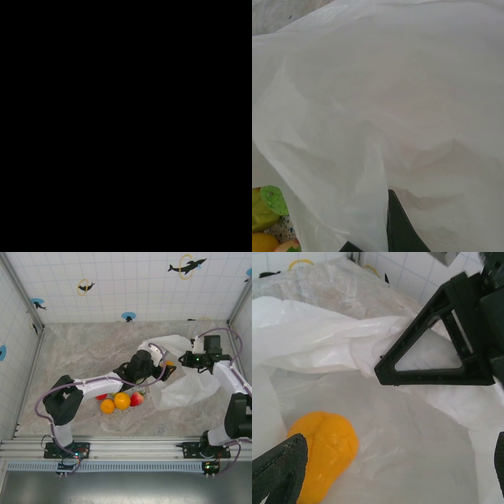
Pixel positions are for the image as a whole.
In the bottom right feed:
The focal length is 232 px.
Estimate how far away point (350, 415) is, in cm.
30.1
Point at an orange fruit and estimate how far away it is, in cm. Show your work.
Position in the image: (325, 450)
Endpoints: (319, 411), (329, 487)
Size in the image = √((329 - 319)² + (487 - 411)²) = 77 px
True size ≈ 7.4 cm
Depth = focal length · true size / size in the image = 232 · 7.4 / 77 = 22.3 cm
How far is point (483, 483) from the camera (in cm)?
27.6
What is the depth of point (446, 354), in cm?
15.9
